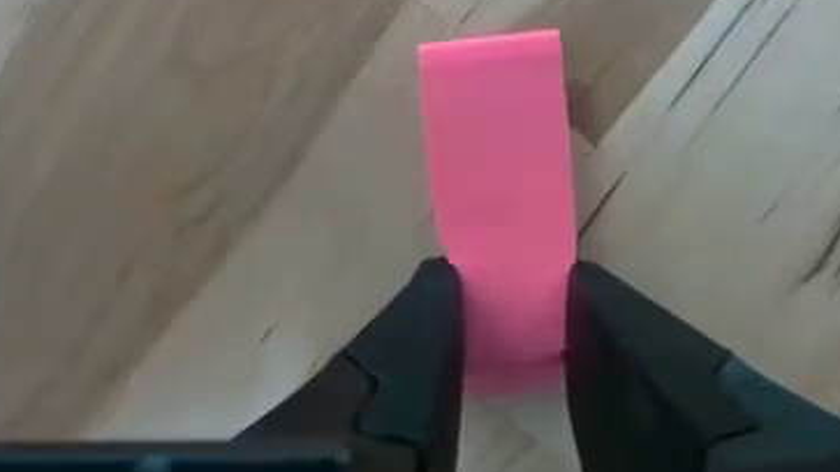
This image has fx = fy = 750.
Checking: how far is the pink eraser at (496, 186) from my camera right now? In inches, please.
3.9in

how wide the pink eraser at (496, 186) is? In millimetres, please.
18mm

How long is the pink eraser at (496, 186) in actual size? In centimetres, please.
4.7cm

